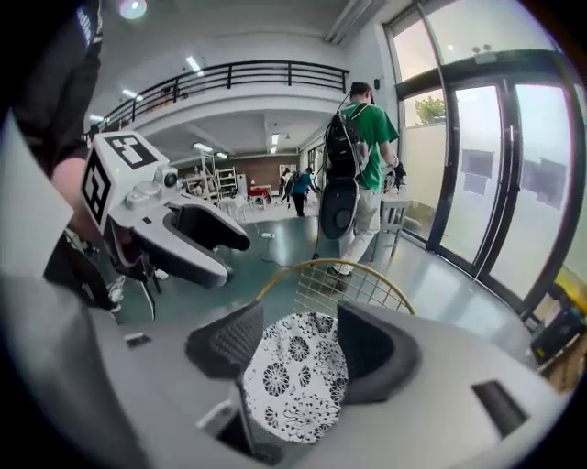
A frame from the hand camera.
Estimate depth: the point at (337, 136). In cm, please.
I'd say 81.5 centimeters.
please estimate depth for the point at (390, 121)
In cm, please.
Around 69.1 centimeters.
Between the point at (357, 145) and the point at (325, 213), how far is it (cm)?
I'd say 52.8 centimeters.
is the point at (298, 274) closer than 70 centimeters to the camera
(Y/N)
N
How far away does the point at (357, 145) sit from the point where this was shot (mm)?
That's 752 millimeters.
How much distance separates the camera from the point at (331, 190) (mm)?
Estimated at 1010 millimeters.
